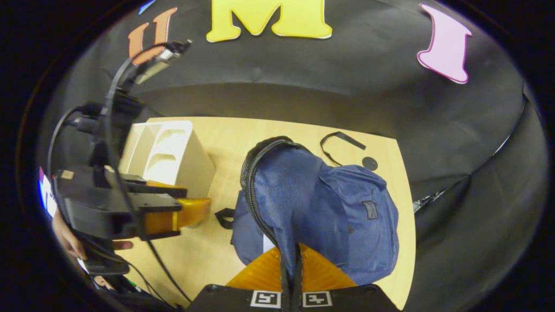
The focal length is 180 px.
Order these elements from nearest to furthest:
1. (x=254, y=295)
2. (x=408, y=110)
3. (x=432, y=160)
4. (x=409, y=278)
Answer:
(x=254, y=295), (x=409, y=278), (x=408, y=110), (x=432, y=160)

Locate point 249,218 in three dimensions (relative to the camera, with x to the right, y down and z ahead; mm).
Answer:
(-68, 164, 376)

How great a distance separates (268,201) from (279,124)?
1.691 ft

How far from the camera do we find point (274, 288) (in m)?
0.07

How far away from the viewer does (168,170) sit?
31.5 cm

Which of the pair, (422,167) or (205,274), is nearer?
(205,274)

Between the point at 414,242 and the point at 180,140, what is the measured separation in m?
0.69

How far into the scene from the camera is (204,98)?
1.861 ft

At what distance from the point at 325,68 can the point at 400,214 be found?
0.51 m

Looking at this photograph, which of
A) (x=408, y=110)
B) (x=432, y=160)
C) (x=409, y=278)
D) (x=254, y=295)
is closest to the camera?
(x=254, y=295)

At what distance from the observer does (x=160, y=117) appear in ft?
2.29

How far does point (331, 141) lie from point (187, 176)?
17.77 inches

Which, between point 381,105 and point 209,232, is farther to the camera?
point 381,105

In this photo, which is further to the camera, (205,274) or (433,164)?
(433,164)

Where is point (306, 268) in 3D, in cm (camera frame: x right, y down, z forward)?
(1.8, 8.4, 9.0)

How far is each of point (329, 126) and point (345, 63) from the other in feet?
0.92

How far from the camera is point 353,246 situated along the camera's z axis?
288 millimetres

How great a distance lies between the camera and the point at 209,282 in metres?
0.29

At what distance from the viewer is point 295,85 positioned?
1.512 ft

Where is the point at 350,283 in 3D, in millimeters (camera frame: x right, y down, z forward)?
(40, 82, 65)

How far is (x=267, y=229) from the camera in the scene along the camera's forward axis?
0.12 metres

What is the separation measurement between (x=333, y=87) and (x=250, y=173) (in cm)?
41.5

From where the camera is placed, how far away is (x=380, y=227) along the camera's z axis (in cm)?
30.7
